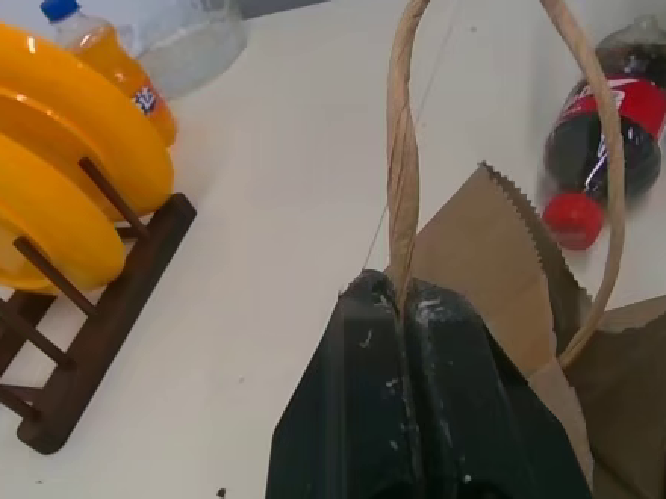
please estimate depth for the cola bottle at <641, 108>
a) 29 cm
b) 14 cm

a

How much greater is the camera distance to the spot at <450, 58> than to the spot at <108, 244>?
a) 20 cm
b) 12 cm
c) 7 cm
d) 4 cm

b

Report the depth value at the spot at <46, 167>.
a) 10 cm
b) 5 cm
c) 32 cm
d) 18 cm

c

What's the z-distance of the spot at <132, 375> from the camera?
a) 38 cm
b) 68 cm

a

is the spot at <37, 321> more distant from the lens than the spot at <159, 474>
a) Yes
b) No

a

depth from camera for the spot at <11, 419>
a) 21 cm
b) 11 cm
c) 78 cm
d) 40 cm

d

Distance of the spot at <132, 375> relative to the spot at <108, 244>?
a) 9 cm
b) 2 cm
c) 19 cm
d) 4 cm

a

